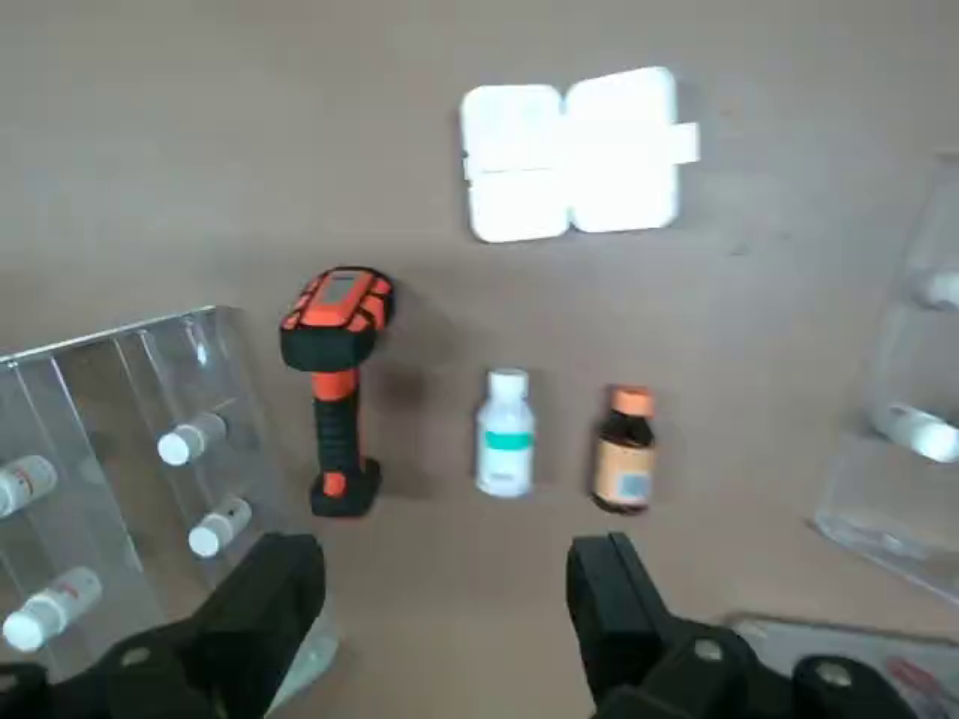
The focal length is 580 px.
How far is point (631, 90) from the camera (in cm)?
41.1
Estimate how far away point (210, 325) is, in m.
0.507
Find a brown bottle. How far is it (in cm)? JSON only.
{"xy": [624, 463], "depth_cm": 45.6}
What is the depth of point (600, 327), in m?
0.474
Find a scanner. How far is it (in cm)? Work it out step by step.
Location: (337, 426)
Edge pixels: (321, 516), (340, 266)
Size in the image = sqrt((340 - 321)**2 + (516 - 266)**2) = 251 px
Physical size ~ 19.9 cm
Distance from the camera = focal length * physical size / size in the image = 580 * 19.9 / 251 = 46.0 cm
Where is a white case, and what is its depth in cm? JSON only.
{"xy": [571, 161], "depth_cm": 43.3}
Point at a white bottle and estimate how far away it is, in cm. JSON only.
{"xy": [507, 451], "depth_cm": 46.2}
